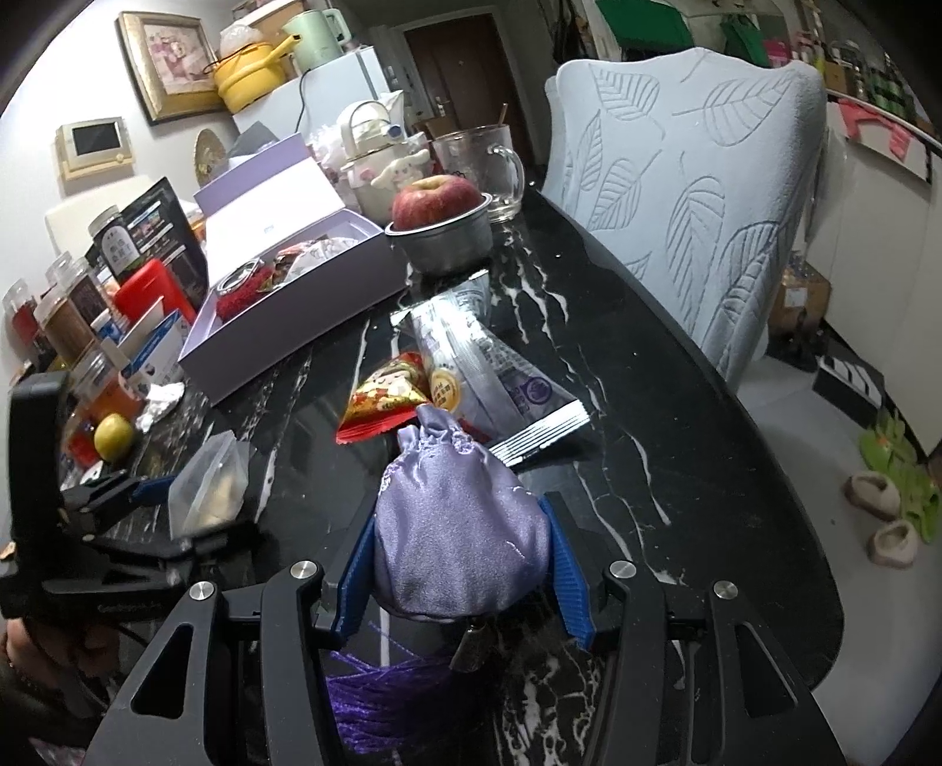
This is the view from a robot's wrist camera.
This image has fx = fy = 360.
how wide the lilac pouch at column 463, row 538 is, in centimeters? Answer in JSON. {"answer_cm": 4.9}
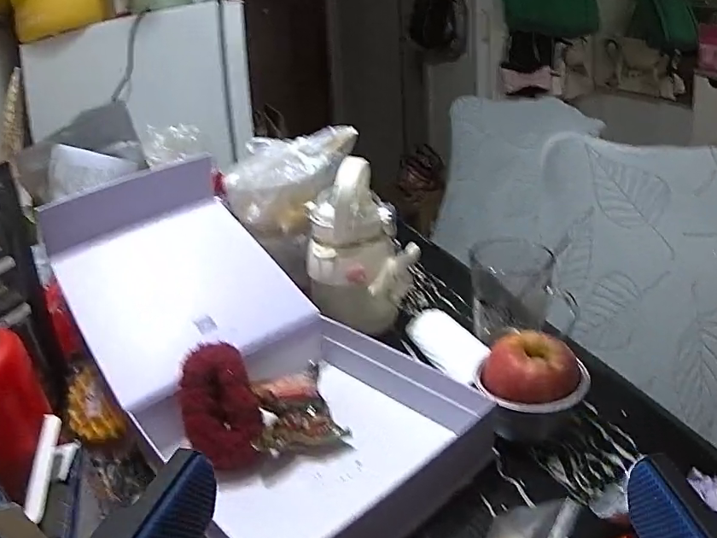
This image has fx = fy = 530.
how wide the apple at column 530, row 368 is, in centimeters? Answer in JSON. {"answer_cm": 7.9}
